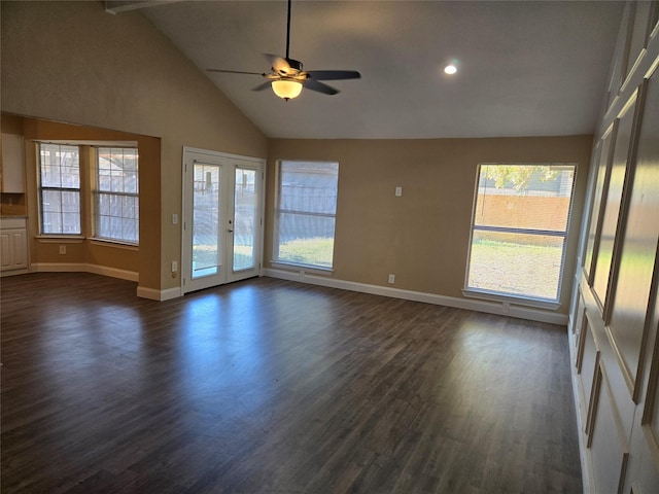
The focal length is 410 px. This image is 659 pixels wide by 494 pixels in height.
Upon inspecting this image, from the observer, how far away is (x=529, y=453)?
263 cm

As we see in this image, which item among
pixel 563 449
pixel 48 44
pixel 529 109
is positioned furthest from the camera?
pixel 529 109

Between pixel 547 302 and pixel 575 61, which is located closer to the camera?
pixel 575 61

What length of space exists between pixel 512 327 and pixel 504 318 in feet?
1.23

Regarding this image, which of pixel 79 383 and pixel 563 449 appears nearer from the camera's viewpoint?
pixel 563 449

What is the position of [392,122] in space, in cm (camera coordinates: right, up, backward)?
(88, 172, -573)

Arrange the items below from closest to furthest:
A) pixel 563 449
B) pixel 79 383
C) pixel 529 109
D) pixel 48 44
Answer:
pixel 563 449 → pixel 79 383 → pixel 48 44 → pixel 529 109

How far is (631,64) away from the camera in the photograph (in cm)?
256

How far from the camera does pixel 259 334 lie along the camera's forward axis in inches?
175

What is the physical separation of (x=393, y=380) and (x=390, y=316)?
187 centimetres

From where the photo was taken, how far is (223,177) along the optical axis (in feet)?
20.5

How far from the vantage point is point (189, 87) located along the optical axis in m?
5.43

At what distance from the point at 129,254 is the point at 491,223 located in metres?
5.49

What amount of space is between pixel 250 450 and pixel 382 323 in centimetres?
285

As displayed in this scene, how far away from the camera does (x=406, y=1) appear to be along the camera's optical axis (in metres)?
3.69

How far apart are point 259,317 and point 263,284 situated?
1.76 m

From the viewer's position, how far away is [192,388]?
3215 mm

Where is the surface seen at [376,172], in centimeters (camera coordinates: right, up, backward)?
(71, 114, -630)

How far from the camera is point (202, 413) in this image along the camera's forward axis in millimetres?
2885

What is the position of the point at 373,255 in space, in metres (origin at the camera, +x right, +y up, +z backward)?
(0.68, -0.14, -6.48)

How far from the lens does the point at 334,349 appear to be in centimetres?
416

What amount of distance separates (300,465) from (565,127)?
4777 mm

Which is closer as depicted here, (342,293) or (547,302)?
(547,302)
